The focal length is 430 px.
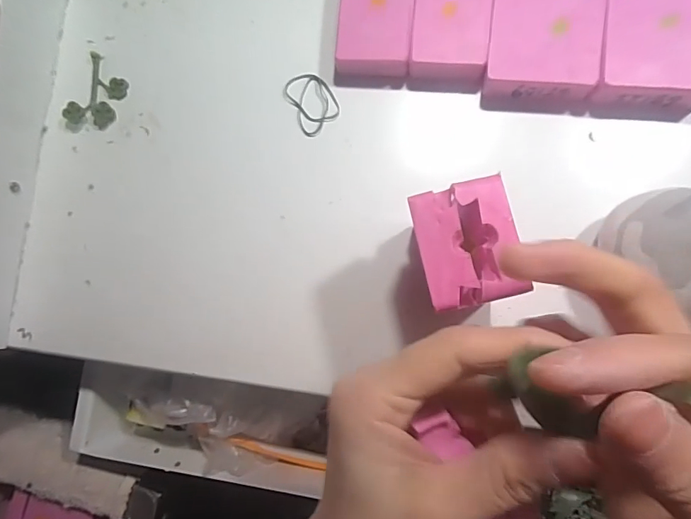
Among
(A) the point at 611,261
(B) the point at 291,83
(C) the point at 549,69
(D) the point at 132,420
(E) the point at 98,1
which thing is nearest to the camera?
(A) the point at 611,261

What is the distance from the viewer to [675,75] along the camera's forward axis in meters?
0.223

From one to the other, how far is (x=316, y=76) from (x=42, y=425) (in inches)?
14.40

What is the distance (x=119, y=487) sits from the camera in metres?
0.329

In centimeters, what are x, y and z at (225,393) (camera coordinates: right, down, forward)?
(-8.7, 9.7, 31.1)

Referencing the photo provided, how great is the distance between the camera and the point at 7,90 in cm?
26.7

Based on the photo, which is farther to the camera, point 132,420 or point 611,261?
point 132,420

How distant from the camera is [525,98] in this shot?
0.815ft

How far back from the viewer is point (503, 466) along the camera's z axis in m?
0.123

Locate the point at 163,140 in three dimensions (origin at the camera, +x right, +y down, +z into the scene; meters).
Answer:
(-0.119, -0.078, 0.284)

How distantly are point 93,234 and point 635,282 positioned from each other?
0.297m

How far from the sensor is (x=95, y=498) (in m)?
0.330

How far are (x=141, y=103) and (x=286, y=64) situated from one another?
10.1 centimetres

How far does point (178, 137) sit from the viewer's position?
28.3cm

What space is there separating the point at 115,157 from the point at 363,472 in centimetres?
25.7

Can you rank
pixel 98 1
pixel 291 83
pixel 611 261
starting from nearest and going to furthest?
pixel 611 261 < pixel 291 83 < pixel 98 1

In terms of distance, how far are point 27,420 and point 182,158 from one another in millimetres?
282

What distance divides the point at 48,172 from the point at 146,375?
156 millimetres

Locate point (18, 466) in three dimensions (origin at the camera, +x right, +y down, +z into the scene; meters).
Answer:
(-0.262, 0.166, 0.345)

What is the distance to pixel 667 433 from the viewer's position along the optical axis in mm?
97

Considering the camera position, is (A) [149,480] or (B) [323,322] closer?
(B) [323,322]

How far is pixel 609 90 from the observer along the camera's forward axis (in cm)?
23.2
